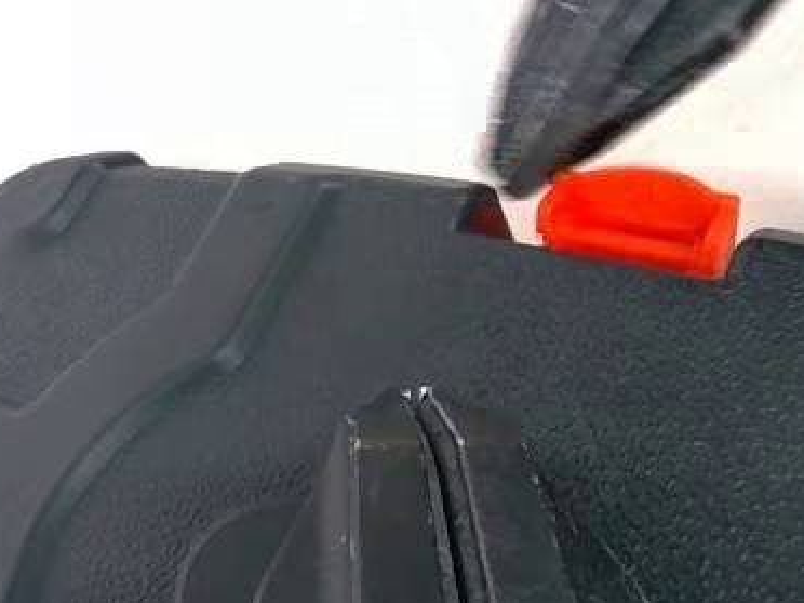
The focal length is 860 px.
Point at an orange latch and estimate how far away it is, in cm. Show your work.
Position in the image: (638, 219)
Opposite edges: (543, 198), (735, 233)
Size in the image = √((735 − 543)² + (233 − 198)²) = 195 px
Real size ≈ 2.6 cm
Distance = focal length × real size / size in the image = 860 × 2.6 / 195 = 11.5 cm
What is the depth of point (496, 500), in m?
0.076
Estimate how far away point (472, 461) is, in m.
0.082
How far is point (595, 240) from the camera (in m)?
0.117
